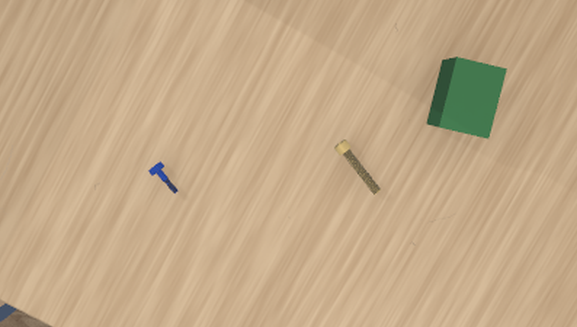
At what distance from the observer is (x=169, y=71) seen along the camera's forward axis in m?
0.362

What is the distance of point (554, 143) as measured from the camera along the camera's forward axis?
0.363 metres

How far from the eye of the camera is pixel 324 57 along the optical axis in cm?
35.9

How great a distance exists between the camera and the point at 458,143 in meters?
0.364

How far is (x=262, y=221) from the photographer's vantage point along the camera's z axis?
0.373 m

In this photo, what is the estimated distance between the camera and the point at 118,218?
374mm

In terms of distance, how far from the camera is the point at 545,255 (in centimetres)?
37.2

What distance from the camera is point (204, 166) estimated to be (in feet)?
1.211
